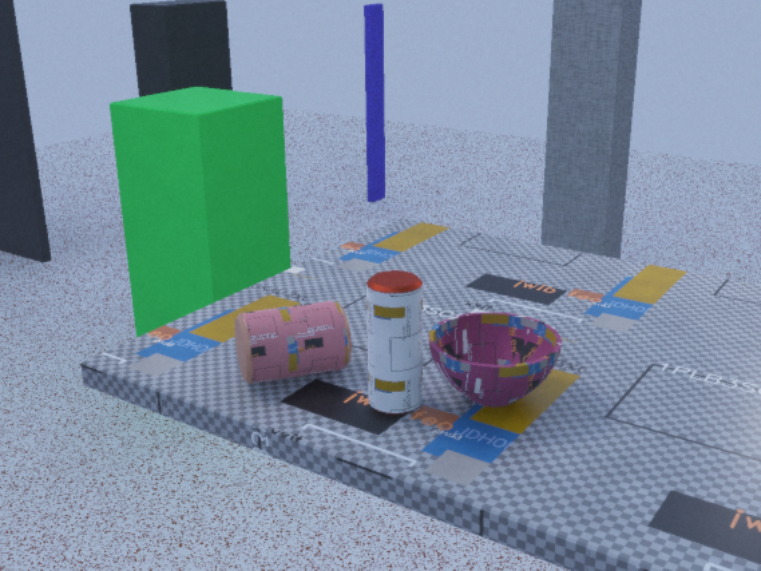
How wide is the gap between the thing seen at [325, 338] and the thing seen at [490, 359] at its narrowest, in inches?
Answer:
3 inches
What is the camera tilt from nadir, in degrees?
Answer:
69°
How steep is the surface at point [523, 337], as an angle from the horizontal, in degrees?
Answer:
68°
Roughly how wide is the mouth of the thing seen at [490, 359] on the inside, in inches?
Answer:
5 inches
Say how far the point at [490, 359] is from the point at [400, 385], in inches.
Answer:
5 inches
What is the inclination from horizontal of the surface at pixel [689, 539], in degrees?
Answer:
0°
